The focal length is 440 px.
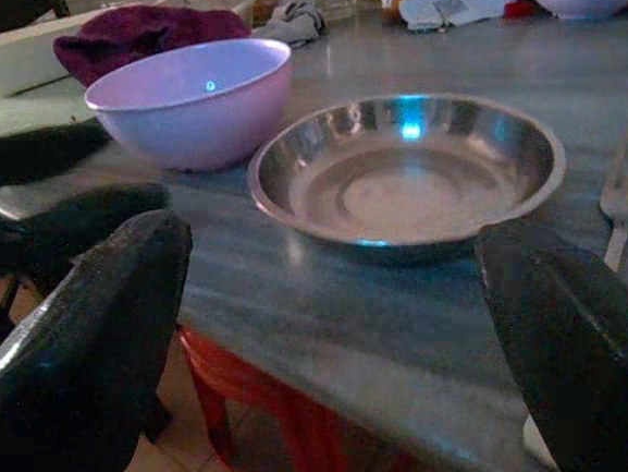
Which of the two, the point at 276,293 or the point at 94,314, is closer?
the point at 94,314

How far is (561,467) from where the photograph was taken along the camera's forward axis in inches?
2.84

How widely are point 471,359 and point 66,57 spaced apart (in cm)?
45.1

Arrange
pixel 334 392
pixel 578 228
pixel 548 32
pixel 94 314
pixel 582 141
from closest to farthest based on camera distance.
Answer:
pixel 94 314 → pixel 334 392 → pixel 578 228 → pixel 582 141 → pixel 548 32

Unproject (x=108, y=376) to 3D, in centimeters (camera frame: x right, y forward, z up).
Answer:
(-2.9, 6.3, -2.0)

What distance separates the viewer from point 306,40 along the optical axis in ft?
1.966

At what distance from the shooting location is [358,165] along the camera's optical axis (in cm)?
27.1

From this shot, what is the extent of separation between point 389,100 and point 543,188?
0.413 ft

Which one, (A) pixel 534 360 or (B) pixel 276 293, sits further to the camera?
(B) pixel 276 293

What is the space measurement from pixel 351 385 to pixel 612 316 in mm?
108

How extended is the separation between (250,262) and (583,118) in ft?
0.761

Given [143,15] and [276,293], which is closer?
[276,293]

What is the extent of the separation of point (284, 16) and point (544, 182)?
0.499 meters

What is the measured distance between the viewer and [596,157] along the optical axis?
23.8 cm

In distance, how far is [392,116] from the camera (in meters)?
0.276

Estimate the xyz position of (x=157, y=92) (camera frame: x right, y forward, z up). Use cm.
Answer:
(-12.2, 33.7, 11.2)

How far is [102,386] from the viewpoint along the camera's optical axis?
62 mm

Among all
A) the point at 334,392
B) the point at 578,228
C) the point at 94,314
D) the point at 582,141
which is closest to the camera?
the point at 94,314

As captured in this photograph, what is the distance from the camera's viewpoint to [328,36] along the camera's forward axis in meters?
0.620

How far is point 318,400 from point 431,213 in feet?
0.358

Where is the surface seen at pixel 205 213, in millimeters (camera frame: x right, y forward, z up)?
(-67, 271, 14)

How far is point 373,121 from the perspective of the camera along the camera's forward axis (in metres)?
0.279

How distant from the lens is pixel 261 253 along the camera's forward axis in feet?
0.744
